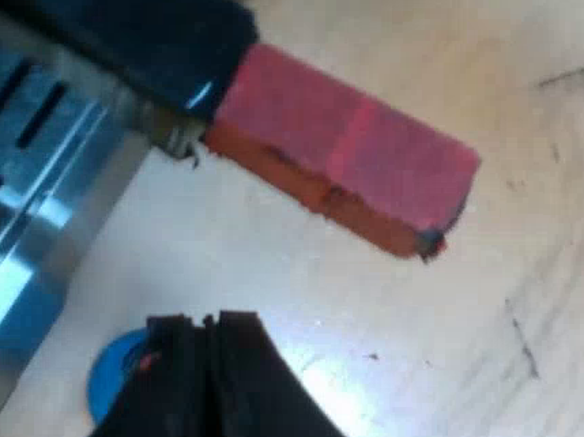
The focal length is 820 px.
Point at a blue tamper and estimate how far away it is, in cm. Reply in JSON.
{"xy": [112, 373], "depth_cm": 30.7}
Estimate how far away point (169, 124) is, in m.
0.149
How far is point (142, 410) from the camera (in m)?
0.089
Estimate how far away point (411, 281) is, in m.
0.340
